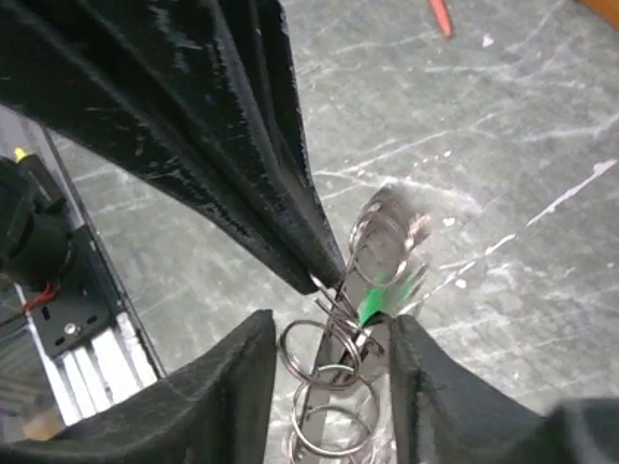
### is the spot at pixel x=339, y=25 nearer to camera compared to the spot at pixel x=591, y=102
no

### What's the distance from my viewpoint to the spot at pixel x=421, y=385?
approx. 9.5 cm

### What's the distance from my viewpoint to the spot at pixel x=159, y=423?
approx. 7.9 cm

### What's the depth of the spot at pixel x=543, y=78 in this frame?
approx. 54.0 cm

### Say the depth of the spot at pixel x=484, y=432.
approx. 6.9 cm

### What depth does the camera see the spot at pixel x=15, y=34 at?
approx. 9.2 cm

